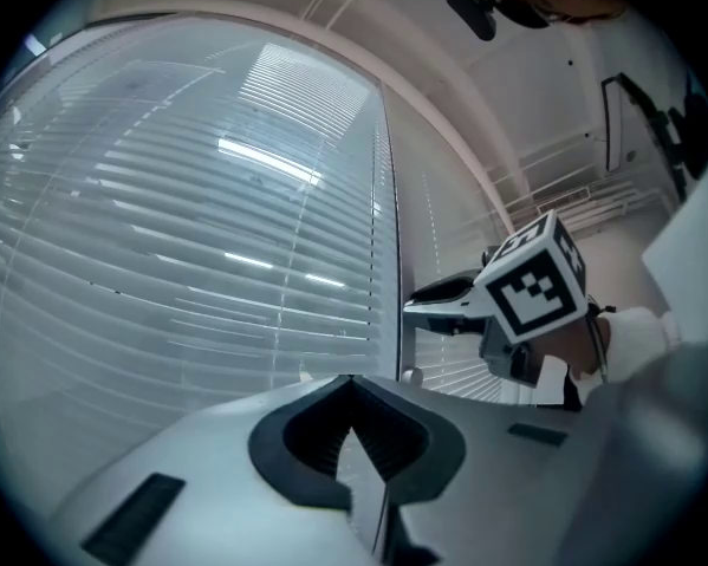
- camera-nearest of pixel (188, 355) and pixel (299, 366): pixel (188, 355)
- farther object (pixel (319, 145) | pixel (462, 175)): pixel (462, 175)
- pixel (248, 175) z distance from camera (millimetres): 192
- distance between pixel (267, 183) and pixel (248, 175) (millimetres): 28
